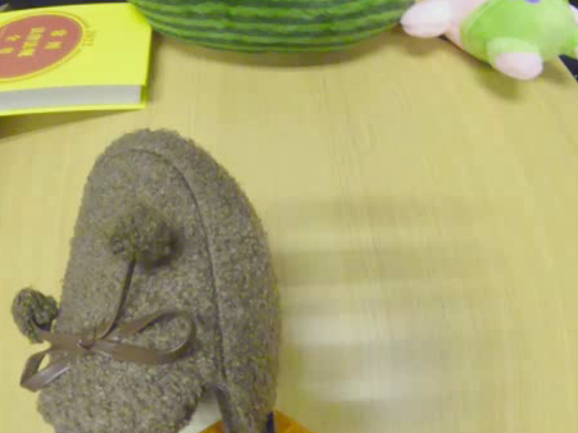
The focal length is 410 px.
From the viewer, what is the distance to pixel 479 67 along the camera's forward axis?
16.89 inches

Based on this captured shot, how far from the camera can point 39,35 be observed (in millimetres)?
365

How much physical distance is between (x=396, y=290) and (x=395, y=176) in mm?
116

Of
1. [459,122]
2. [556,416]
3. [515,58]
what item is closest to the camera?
[556,416]

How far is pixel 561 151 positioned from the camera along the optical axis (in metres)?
0.366

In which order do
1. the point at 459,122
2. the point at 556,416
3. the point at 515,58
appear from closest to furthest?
the point at 556,416 < the point at 515,58 < the point at 459,122

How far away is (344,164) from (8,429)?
1.301ft

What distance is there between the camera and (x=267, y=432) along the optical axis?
0.118 m

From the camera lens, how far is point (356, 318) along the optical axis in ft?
0.918

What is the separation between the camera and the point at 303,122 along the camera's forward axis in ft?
1.249

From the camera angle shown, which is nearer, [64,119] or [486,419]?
[486,419]

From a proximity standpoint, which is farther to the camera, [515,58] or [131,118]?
[131,118]

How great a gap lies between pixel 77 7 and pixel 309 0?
12.04 inches

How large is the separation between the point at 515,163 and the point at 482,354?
0.696ft

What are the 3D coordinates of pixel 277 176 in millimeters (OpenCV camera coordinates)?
(-9, -39, 347)

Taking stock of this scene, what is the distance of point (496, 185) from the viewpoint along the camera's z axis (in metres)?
0.342

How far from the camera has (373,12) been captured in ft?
1.143

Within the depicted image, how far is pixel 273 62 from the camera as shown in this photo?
0.432 meters

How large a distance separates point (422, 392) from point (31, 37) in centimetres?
54.8

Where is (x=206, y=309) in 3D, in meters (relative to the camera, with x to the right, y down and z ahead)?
(-0.026, 0.034, 0.127)

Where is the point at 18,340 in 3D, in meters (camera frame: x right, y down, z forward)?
(-0.228, 0.116, 0.279)

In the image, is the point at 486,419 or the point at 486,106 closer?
the point at 486,419

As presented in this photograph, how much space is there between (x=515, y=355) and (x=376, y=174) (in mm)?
204
